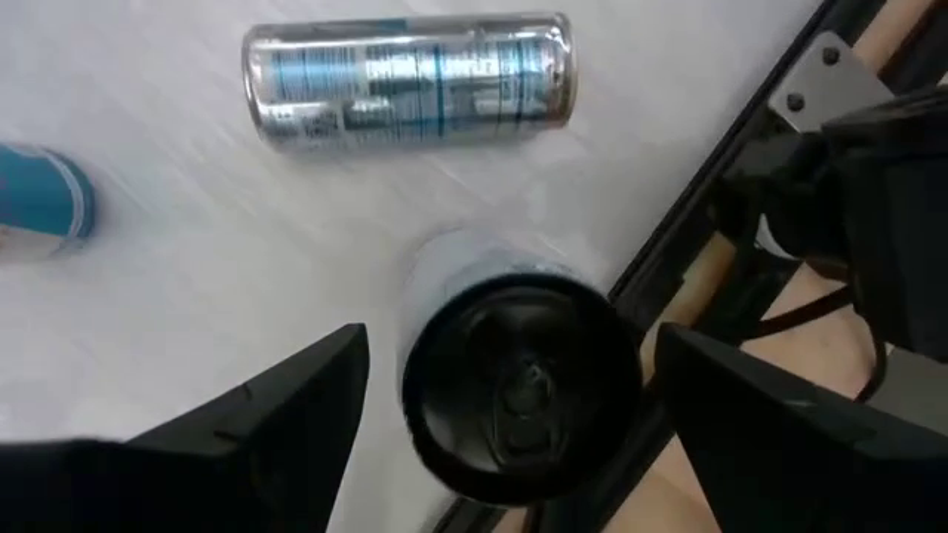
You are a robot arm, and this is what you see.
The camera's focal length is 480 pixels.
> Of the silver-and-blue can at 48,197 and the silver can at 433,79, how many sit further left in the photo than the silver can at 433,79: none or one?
One.
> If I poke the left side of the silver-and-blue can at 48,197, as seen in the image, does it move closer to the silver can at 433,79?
Yes.
